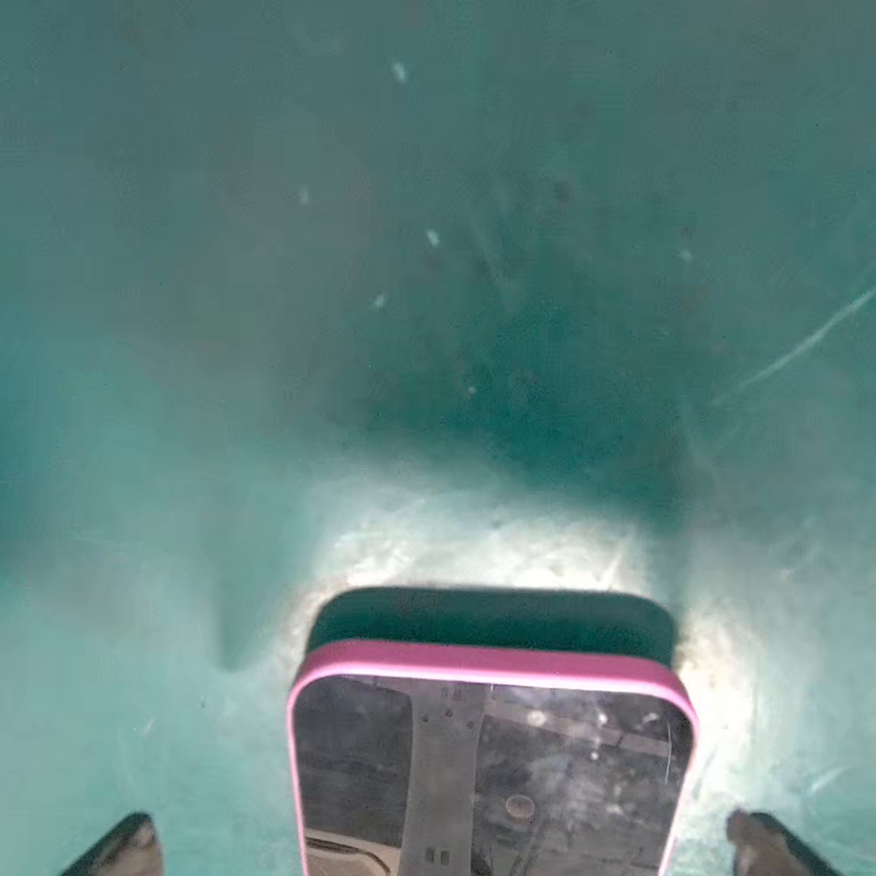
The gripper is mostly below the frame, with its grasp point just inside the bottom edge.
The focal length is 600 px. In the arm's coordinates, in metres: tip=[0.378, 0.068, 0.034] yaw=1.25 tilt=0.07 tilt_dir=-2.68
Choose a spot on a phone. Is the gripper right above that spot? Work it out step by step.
Phone: pixel (486, 768)
Going straight down, the gripper lands at: (450, 772)
Offset right in the image ≈ 0.007 m
Offset up in the image ≈ 0.002 m
Image right, in the arm's axes = (cos(yaw), sin(yaw)) = (cos(1.25), sin(1.25)) = (0.315, 0.949)
Image up, in the arm's axes = (-sin(yaw), cos(yaw)) = (-0.949, 0.315)
Move = offset right · image right + offset up · image up = 0.007 · (0.315, 0.949) + 0.002 · (-0.949, 0.315) = (0.000, 0.007) m
Goal = tip + move = (0.378, 0.068) + (0.000, 0.007) = (0.378, 0.075) m
Length of the move = √(0.000² + 0.007²) = 0.007 m
Lined up (within 0.02 m)? 0.007 < 0.02, so yes
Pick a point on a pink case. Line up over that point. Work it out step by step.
Pink case: pixel (344, 657)
Going straight down, the gripper lands at: (450, 772)
Offset right in the image ≈ -0.018 m
Offset up in the image ≈ 0.023 m
Image right, in the arm's axes = (cos(yaw), sin(yaw)) = (cos(1.25), sin(1.25)) = (0.315, 0.949)
Image up, in the arm's axes = (-sin(yaw), cos(yaw)) = (-0.949, 0.315)
Move = offset right · image right + offset up · image up = -0.018 · (0.315, 0.949) + 0.023 · (-0.949, 0.315) = (-0.027, -0.010) m
Goal = tip + move = (0.378, 0.068) + (-0.027, -0.010) = (0.351, 0.058) m
Length of the move = √((-0.027)² + (-0.010)²) = 0.029 m
Already lined up (within 0.02 m)? 0.029 ≥ 0.02, so no
